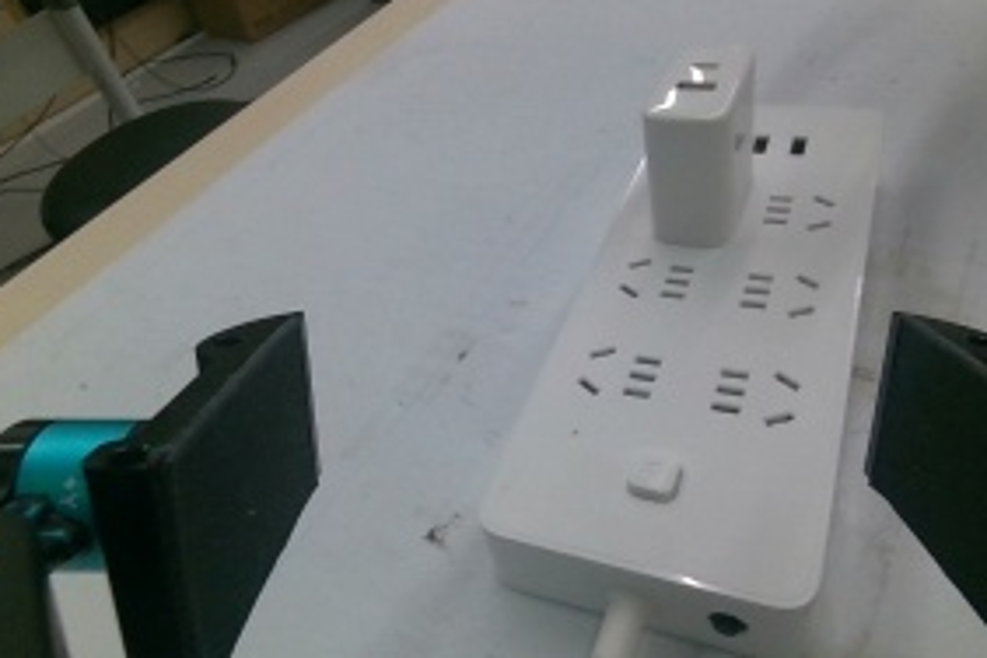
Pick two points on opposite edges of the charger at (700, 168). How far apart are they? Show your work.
True size ≈ 6.2 cm
Edge pixels: (700, 54), (700, 246)
Size in pixels = 246 - 54 = 192 px
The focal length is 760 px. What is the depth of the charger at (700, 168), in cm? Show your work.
Distance = focal length * true size / size in pixels = 760 * 6.2 / 192 = 24.5 cm
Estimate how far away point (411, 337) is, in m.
0.296
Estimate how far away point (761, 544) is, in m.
0.179
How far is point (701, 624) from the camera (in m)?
0.185
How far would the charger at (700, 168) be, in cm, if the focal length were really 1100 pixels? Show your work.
Distance = focal length * true size / size in pixels = 1100 * 6.2 / 192 = 35.5 cm
